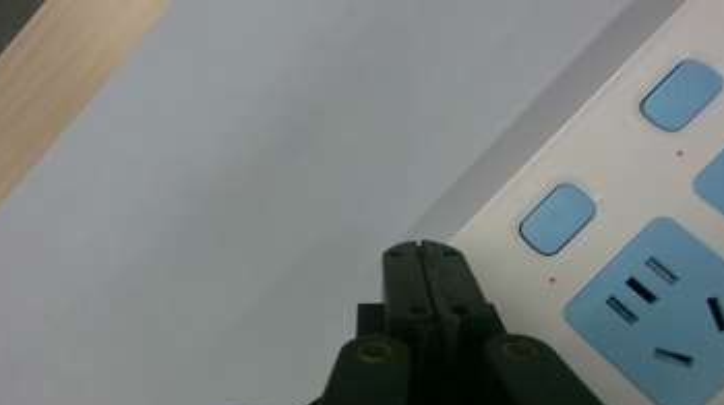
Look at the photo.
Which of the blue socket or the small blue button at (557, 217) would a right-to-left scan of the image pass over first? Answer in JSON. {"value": "the blue socket"}
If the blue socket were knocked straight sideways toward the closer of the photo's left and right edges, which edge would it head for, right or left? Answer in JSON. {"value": "right"}
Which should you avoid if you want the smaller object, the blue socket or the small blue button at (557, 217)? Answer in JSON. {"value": "the blue socket"}
